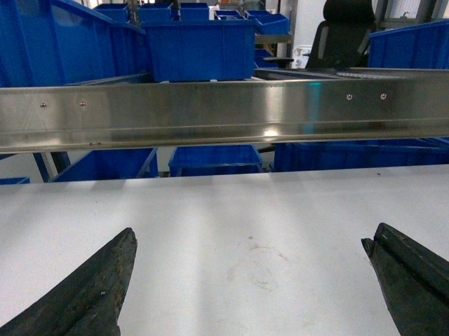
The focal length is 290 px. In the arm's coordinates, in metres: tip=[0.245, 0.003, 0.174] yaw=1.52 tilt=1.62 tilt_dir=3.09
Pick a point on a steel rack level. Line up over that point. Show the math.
Steel rack level: pixel (210, 113)
Spot straight below the gripper: below the image
Offset right in the image ≈ -0.039 m
Offset up in the image ≈ 0.361 m
Image right, in the arm's axes = (cos(yaw), sin(yaw)) = (cos(1.52), sin(1.52)) = (0.051, 0.999)
Image up, in the arm's axes = (-sin(yaw), cos(yaw)) = (-0.999, 0.051)
Move = offset right * image right + offset up * image up = -0.039 * (0.051, 0.999) + 0.361 * (-0.999, 0.051) = (-0.363, -0.021) m
Target = tip + move = (0.245, 0.003) + (-0.363, -0.021) = (-0.118, -0.018) m
Length of the move = sqrt((-0.363)^2 + (-0.021)^2) = 0.364 m
Lined up before moving (within 0.02 m)? 0.364 >= 0.02, so no
